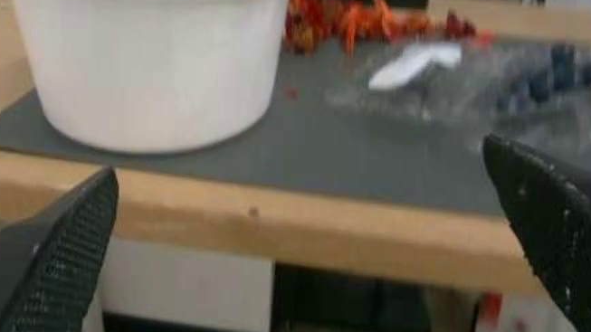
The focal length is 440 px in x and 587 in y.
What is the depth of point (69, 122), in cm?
30.4
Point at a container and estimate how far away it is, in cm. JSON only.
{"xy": [151, 31], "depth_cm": 26.1}
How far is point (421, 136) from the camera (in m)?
0.36
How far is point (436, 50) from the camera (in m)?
0.43
